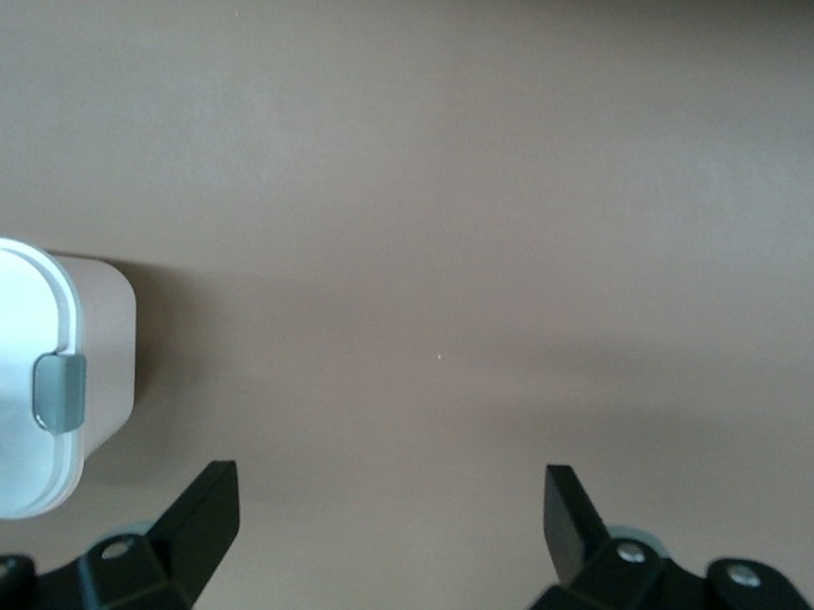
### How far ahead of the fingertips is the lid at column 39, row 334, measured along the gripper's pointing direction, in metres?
0.257 metres more.

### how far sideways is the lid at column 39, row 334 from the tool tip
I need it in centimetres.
That's 30.2 centimetres to the left.

